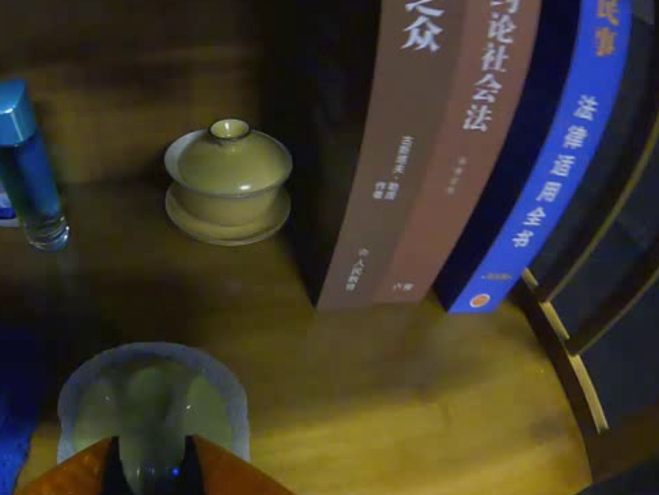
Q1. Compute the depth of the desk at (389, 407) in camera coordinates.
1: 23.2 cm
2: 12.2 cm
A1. 1

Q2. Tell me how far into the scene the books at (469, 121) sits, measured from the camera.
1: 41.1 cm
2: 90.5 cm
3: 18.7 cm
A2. 3

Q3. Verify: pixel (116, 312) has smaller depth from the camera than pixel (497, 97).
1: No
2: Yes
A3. 1

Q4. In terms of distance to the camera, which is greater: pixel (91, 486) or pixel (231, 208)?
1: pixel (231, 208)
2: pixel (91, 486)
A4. 1

